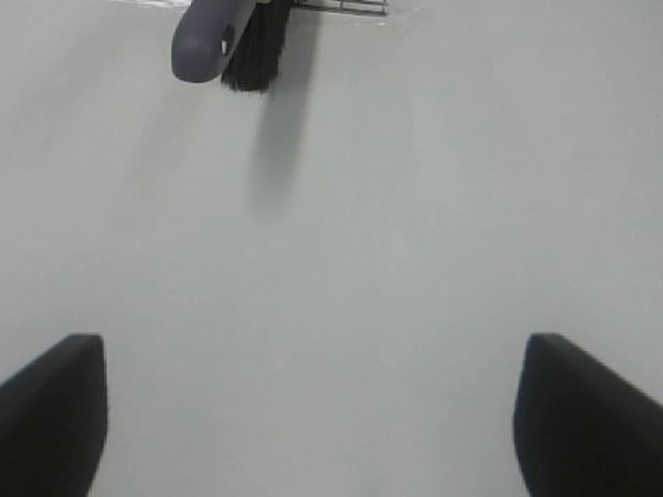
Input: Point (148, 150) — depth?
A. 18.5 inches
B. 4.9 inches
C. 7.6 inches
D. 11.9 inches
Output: A.
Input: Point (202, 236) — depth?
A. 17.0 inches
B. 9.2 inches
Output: A.
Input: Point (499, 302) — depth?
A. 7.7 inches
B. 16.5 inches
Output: B.
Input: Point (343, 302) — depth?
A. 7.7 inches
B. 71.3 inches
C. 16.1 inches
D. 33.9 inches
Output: C.
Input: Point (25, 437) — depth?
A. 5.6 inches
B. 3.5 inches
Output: B.
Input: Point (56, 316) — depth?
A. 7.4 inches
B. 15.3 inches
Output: B.
